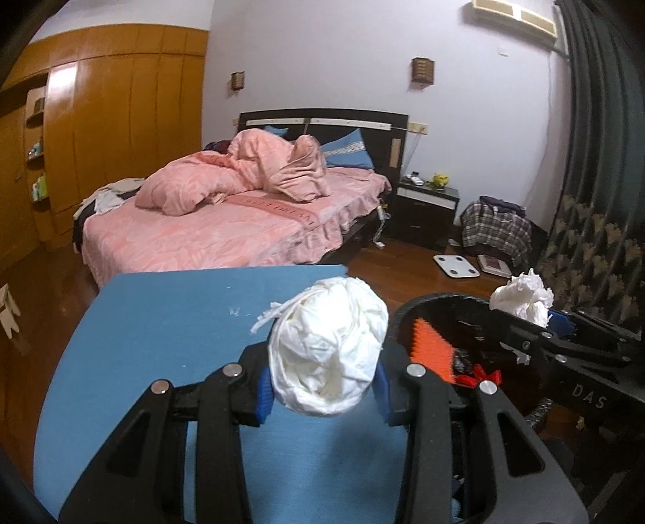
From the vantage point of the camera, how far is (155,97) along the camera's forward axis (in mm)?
2021

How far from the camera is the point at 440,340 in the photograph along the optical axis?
411mm

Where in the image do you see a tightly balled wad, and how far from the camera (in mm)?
[326, 346], 81 mm

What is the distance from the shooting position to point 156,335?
34.3 cm

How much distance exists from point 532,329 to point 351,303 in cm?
11.1

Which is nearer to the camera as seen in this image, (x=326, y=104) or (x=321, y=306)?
(x=321, y=306)

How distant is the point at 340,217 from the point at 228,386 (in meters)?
1.25

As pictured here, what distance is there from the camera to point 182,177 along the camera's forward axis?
919mm

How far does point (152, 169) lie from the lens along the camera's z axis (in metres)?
2.46

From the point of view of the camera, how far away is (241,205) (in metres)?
1.07

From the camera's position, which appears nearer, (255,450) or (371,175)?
(255,450)

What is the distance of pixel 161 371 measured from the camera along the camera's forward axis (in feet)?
0.94

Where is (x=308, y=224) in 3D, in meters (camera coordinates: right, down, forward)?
(-0.067, -0.168, 1.014)

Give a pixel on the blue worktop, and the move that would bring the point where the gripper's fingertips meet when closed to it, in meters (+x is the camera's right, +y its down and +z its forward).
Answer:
(161, 322), offset (-0.293, 0.069, 0.238)

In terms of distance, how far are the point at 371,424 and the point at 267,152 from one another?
130.3 centimetres

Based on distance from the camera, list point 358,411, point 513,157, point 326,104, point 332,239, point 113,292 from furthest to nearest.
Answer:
point 326,104
point 513,157
point 332,239
point 113,292
point 358,411

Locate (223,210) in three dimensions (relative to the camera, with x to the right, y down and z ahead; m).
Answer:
(-0.446, -0.242, 1.016)

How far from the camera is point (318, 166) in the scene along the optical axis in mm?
1248

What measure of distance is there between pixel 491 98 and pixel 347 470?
2.42 meters
